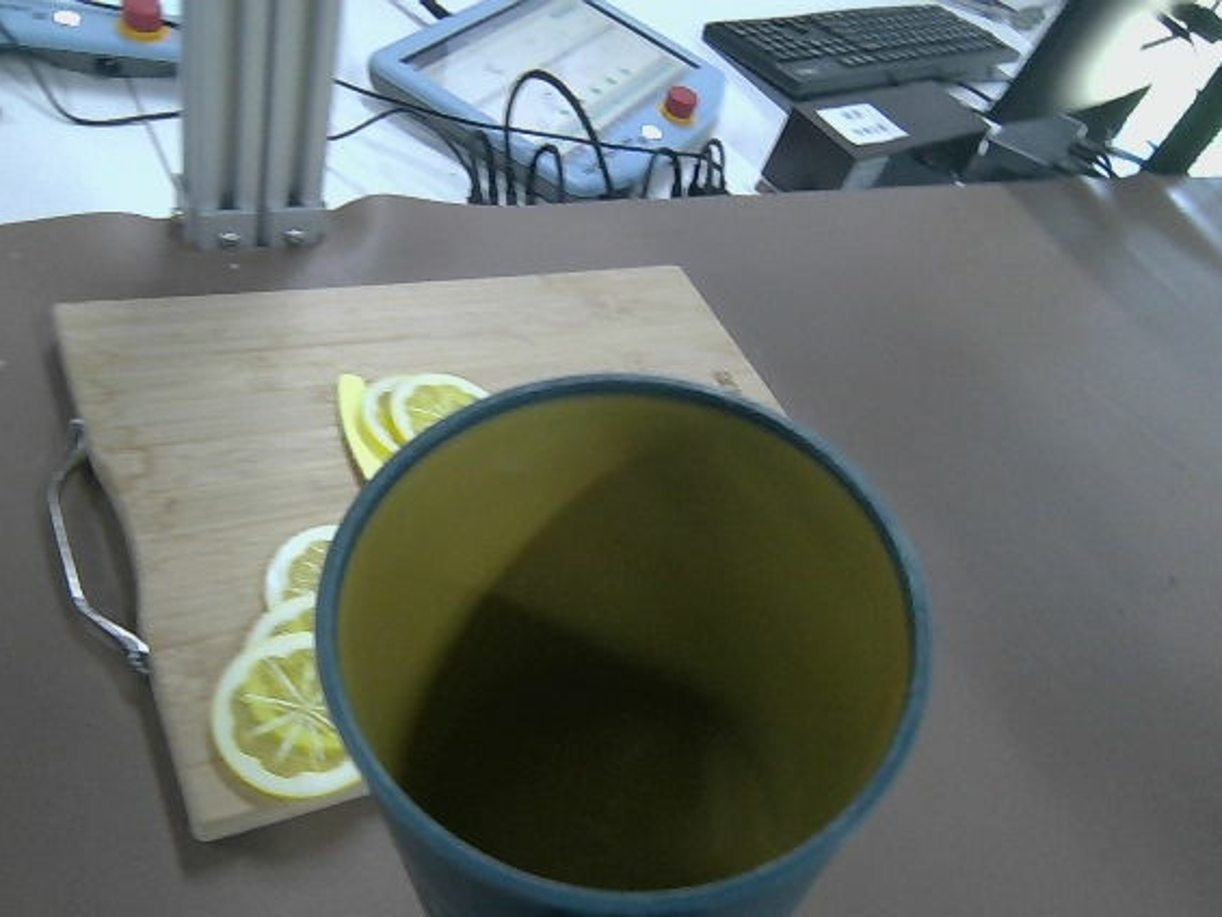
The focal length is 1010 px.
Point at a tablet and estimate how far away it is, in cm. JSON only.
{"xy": [457, 65], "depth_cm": 83.1}
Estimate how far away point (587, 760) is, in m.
0.188
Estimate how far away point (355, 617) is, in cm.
12.8
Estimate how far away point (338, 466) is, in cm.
41.6
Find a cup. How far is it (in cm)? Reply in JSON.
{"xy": [626, 643], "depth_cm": 17.5}
